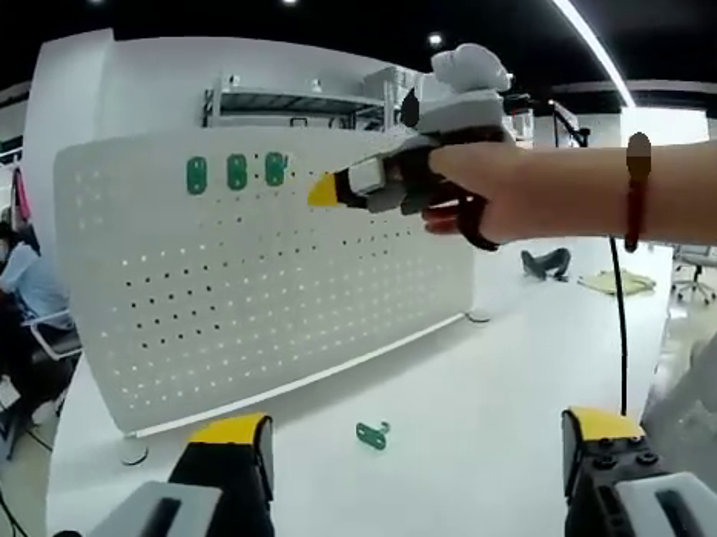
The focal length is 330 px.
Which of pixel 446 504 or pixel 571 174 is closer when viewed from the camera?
pixel 571 174

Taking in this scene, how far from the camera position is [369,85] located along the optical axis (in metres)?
2.959

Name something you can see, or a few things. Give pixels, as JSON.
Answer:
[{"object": "seated person", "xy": [29, 281]}]

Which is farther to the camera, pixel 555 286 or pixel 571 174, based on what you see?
pixel 555 286

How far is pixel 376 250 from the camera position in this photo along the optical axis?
0.518 m

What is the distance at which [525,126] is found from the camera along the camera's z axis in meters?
4.300

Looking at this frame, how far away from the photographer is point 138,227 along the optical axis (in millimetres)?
314

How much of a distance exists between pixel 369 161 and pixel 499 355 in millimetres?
425

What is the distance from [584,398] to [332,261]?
1.368 feet

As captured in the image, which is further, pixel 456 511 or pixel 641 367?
pixel 641 367

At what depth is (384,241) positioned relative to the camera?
1.715 ft

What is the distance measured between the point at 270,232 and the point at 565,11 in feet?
9.438

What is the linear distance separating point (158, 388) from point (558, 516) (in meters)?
0.474

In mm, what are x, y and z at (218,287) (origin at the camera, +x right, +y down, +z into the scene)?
(-178, 24, 385)

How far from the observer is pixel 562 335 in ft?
1.759

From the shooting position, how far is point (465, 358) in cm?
51.0

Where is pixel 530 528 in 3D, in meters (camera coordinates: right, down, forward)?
(0.139, 0.236, 0.189)

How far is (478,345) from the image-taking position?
54.9 cm
